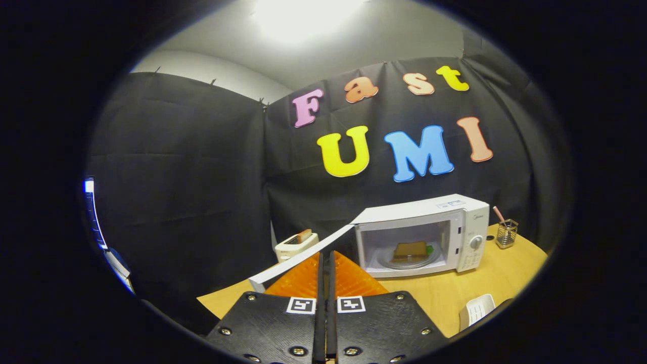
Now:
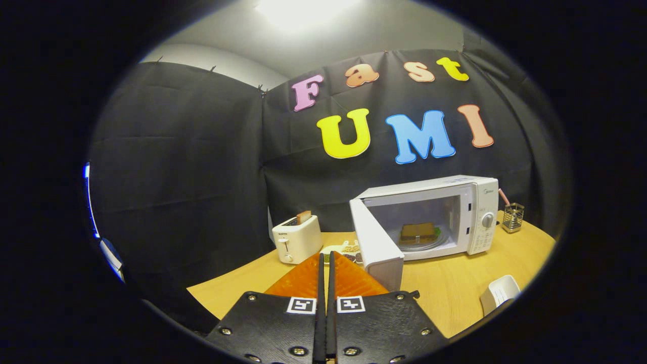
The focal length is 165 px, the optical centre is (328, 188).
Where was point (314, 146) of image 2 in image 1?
[315, 164]
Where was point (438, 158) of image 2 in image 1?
[436, 175]
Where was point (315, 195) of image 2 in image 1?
[316, 212]
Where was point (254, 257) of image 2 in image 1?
[258, 270]
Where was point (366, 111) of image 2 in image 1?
[365, 128]
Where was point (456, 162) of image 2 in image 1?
[454, 178]
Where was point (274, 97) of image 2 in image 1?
[275, 112]
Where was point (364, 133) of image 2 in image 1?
[363, 151]
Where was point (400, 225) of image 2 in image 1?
[395, 243]
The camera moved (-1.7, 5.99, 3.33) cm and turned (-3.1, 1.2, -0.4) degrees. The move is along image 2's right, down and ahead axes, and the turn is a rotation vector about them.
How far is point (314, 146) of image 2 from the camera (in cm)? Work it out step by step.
In image 1: (315, 164)
Lens distortion: too large to triangulate
Estimated depth ≈ 96.6 cm
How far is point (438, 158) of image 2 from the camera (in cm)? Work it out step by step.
In image 1: (436, 175)
Lens distortion: too large to triangulate
Estimated depth ≈ 67.6 cm
